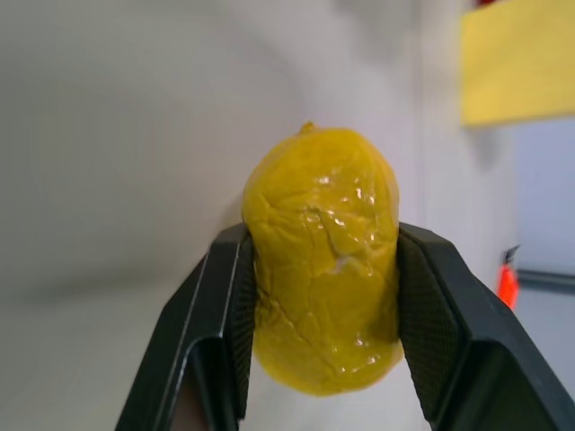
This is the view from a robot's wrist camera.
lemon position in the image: column 323, row 270
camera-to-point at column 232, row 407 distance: 6.6 cm
